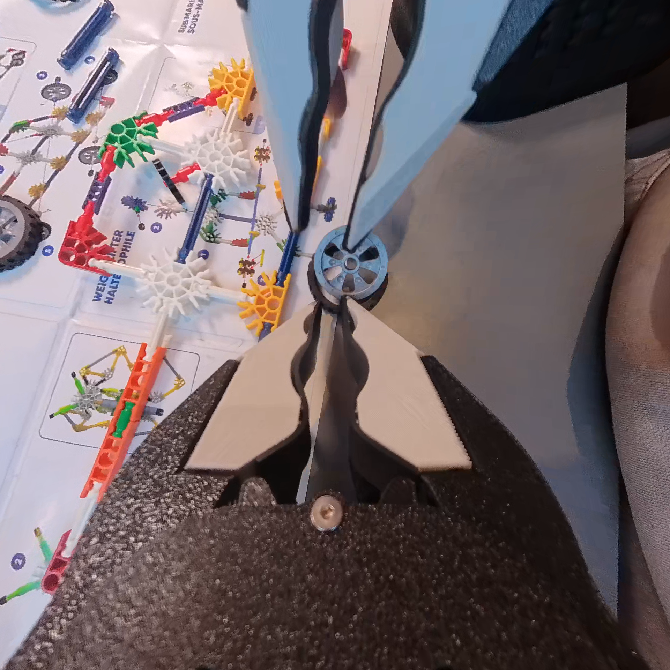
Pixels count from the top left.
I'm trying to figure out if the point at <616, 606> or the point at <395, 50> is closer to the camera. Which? the point at <616, 606>
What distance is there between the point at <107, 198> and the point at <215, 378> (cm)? 15.6 cm
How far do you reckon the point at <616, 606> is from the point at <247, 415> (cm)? 19.4 cm
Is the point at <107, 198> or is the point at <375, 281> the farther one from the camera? the point at <107, 198>
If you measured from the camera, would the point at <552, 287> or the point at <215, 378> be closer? the point at <215, 378>
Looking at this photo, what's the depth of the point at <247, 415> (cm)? 7.6 cm
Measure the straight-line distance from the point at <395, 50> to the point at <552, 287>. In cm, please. 18.5 cm
